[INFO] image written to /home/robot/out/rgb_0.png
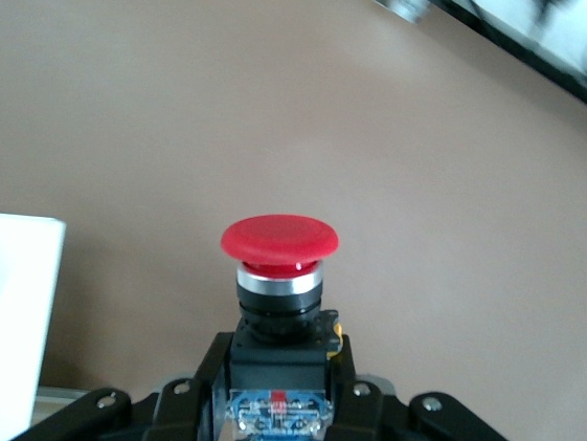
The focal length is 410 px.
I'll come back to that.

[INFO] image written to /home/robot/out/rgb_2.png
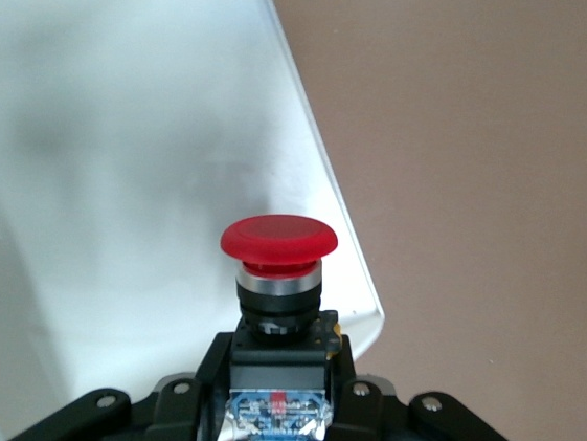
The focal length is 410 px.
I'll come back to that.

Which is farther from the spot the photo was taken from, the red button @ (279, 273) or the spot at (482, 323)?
The spot at (482, 323) is farther.
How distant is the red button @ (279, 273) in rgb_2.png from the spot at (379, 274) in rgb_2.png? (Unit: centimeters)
Best guess: 27.2 centimeters.
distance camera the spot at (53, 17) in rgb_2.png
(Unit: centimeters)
That's 23.8 centimeters.
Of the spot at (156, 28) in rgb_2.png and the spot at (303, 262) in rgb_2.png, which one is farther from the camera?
Looks like the spot at (156, 28) in rgb_2.png.
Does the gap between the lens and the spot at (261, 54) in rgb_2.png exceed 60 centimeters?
nope
